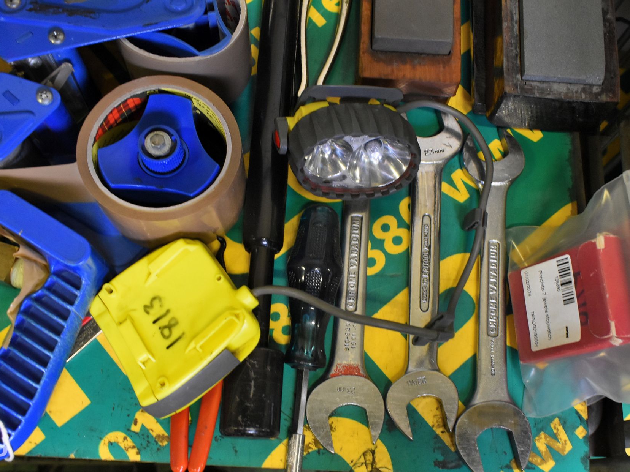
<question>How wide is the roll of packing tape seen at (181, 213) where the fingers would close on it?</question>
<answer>3.9 inches</answer>
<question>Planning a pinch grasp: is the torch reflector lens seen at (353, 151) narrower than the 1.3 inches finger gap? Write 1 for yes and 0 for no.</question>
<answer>0</answer>
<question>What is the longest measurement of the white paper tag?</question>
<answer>1.9 inches</answer>
